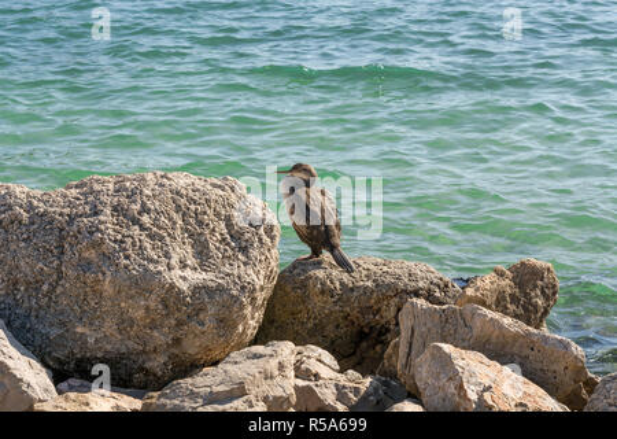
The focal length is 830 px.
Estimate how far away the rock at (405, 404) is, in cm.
374.0
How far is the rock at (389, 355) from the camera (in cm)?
477.0
